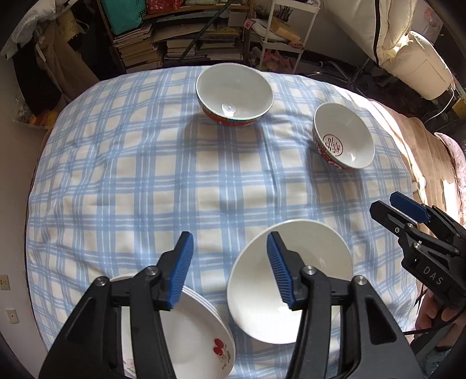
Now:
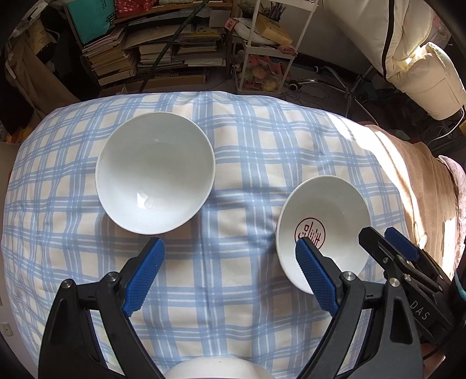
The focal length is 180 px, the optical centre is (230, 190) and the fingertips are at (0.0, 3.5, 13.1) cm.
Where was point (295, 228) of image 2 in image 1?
[322, 138]
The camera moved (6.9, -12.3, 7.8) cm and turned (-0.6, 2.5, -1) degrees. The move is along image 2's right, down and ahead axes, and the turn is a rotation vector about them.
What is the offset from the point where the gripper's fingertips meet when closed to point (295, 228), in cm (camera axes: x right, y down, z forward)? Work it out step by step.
Same point in image 1: (322, 138)
Lens distortion: too large to triangulate
Depth by eye: about 18.2 cm
Right of the camera: about 6.9 cm
Down from the camera: about 4.1 cm
Offset = (right, down, depth) - fingertips = (6.9, 4.1, 18.2) - (0.0, 3.5, 13.1) = (6.9, 0.6, 5.1) cm
Between the fingers? no
